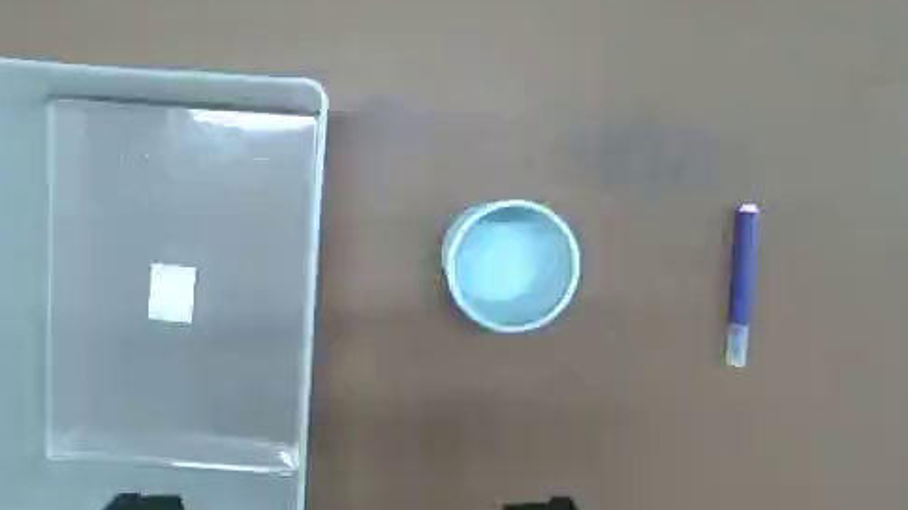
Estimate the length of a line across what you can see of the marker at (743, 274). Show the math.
Physical span ≈ 13.2 cm
Edge pixels: (737, 366), (748, 205)
Span in the image = √((748 - 737)² + (366 - 205)²) = 161 px
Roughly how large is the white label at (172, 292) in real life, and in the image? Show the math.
Physical span ≈ 4.4 cm
Edge pixels: (170, 320), (174, 266)
Span in the image = √((174 - 170)² + (320 - 266)²) = 54 px
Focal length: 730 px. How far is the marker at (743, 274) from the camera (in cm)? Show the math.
Distance from the camera = focal length × physical span / span in the image = 730 × 13.2 / 161 = 59.9 cm
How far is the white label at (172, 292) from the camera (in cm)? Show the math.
Distance from the camera = focal length × physical span / span in the image = 730 × 4.4 / 54 = 59.5 cm
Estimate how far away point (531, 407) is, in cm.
60.4
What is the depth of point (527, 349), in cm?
59.8
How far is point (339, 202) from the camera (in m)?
0.58
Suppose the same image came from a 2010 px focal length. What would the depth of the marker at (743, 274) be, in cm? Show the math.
Distance from the camera = focal length × physical span / span in the image = 2010 × 13.2 / 161 = 164.8 cm
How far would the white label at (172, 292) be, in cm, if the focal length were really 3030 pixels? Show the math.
Distance from the camera = focal length × physical span / span in the image = 3030 × 4.4 / 54 = 246.9 cm
